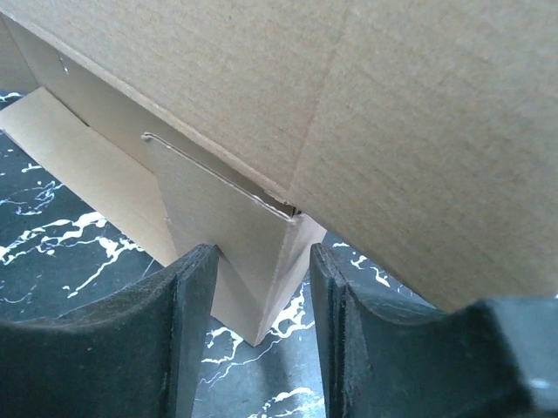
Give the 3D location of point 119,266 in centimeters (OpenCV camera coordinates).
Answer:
(-12.9, 4.4, 27.3)

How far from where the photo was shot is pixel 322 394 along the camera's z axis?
24.2cm

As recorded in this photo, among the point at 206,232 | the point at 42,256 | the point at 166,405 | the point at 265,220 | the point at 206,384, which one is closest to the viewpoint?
the point at 166,405

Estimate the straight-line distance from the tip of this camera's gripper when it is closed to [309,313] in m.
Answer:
0.138

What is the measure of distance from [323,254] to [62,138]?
0.298 meters

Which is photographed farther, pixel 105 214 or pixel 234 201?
pixel 105 214

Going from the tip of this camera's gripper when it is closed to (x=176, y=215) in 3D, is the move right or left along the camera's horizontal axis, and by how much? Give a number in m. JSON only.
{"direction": "left", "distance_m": 0.042}

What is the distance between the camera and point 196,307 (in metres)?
0.112

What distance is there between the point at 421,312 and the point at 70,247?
288mm

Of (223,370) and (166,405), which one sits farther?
(223,370)

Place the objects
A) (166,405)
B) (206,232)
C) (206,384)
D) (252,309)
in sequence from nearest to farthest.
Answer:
1. (166,405)
2. (206,232)
3. (252,309)
4. (206,384)

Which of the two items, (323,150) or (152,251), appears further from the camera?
(152,251)

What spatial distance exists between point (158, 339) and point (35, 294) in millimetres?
245

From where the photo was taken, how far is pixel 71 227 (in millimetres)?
286

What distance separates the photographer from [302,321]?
0.869ft

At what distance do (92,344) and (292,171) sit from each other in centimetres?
6.1

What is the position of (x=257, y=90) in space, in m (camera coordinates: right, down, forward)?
(-0.005, -0.030, 0.084)

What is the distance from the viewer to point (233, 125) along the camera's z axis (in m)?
0.095

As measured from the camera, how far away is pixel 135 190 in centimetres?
30.2

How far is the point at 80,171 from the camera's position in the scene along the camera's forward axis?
0.303m

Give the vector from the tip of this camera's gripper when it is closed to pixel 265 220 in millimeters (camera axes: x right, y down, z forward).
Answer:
(3, -14, -30)

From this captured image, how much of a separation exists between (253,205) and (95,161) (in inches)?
9.93

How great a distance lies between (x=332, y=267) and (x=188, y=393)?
2.30 inches

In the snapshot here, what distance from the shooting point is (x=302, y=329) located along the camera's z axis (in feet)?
0.859

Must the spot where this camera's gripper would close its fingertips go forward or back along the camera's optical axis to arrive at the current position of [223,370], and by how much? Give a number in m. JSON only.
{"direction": "forward", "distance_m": 0.093}

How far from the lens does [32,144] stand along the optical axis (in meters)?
0.305

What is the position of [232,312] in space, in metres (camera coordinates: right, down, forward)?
(-0.030, 0.064, 0.220)
